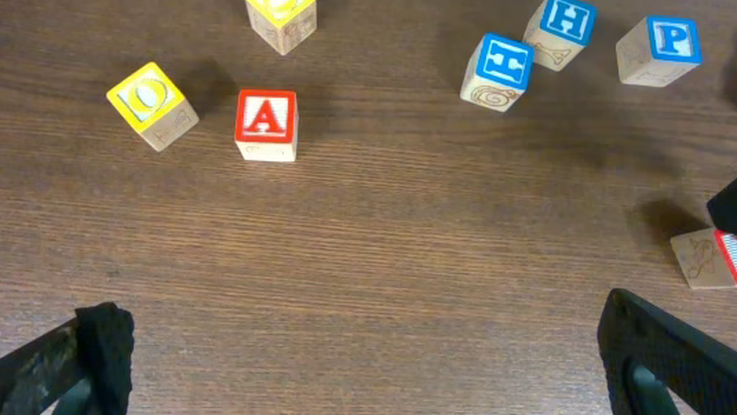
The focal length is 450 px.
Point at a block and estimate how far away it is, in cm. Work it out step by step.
Position in the image: (148, 98)
Edge pixels: (129, 78), (179, 137)
Span in the image = √((179 − 129)² + (137 − 78)²) = 77 px
Physical span ≈ 4.1 cm
Depth = focal length × physical span ÷ span in the image = 450 × 4.1 ÷ 77 = 24.0 cm
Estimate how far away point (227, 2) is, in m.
0.292
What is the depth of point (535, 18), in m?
0.277
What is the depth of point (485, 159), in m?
0.269
